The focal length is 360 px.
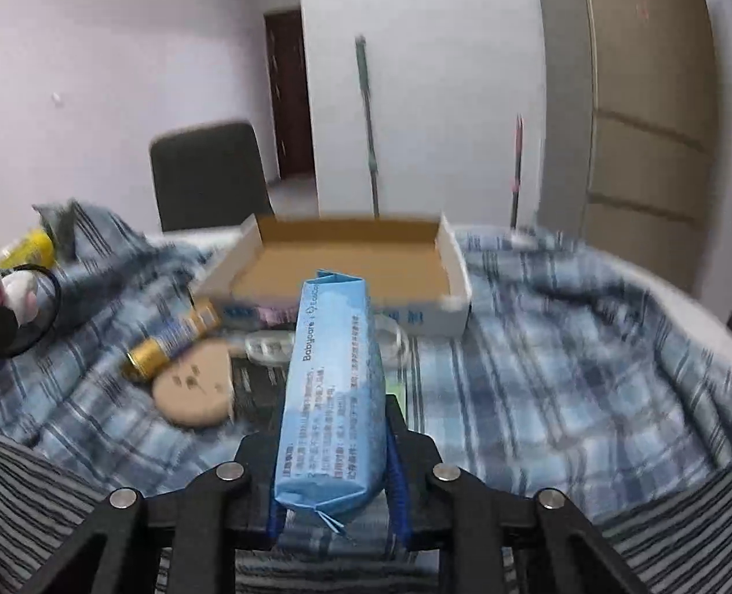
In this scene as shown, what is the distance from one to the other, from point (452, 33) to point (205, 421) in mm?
1464

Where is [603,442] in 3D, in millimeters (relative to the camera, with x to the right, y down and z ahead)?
(157, 91, 180)

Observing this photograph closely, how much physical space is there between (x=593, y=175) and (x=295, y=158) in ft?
12.167

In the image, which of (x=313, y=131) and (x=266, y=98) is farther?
(x=266, y=98)

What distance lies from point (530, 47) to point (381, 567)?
156.0 cm

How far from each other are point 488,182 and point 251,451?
4.826ft

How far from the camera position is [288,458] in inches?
2.91

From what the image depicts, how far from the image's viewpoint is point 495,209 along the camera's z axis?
1.407 m

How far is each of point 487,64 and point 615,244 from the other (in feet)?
2.655

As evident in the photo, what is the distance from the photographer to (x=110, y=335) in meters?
0.279

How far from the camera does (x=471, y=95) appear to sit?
3.891 feet

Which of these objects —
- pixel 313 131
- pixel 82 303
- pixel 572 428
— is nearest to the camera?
pixel 572 428

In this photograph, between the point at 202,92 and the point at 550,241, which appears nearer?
the point at 550,241

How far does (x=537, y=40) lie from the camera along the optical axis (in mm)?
1004

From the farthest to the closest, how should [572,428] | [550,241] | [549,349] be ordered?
[550,241] → [549,349] → [572,428]

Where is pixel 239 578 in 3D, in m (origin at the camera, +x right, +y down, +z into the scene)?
(-0.051, 0.121, 0.110)

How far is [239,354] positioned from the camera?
0.724 feet

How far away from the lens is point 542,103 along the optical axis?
1139 mm

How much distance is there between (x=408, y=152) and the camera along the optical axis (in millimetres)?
1348

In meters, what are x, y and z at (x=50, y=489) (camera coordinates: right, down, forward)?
(-0.166, 0.102, 0.111)

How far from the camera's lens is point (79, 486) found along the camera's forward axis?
0.394 ft

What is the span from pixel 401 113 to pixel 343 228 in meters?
1.064

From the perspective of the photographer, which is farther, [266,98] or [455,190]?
[266,98]
